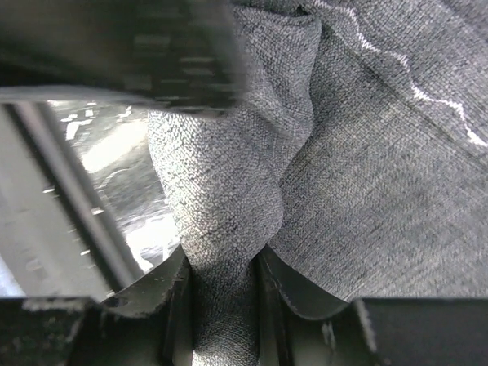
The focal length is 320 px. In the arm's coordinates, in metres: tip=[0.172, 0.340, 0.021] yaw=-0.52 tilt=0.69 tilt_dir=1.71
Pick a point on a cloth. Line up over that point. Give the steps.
Cloth: pixel (347, 162)
Spot straight below the gripper: (236, 232)
Error right in the picture: about 0.049 m
Error up in the picture: about 0.039 m
Picture right, in the arm's axes = (cos(yaw), sin(yaw)) = (cos(-0.52), sin(-0.52)) = (0.868, -0.497)
Picture up, in the arm's axes = (-sin(yaw), cos(yaw)) = (0.497, 0.868)
Move = error right * picture right + error up * picture up = 0.049 * (0.868, -0.497) + 0.039 * (0.497, 0.868) = (0.062, 0.009) m
New position = tip + move = (0.172, 0.340) + (0.062, 0.009) = (0.234, 0.349) m
Distance to move = sqrt(0.062^2 + 0.009^2) = 0.063 m
Lined up before the move (within 0.02 m)? 0.063 >= 0.02, so no
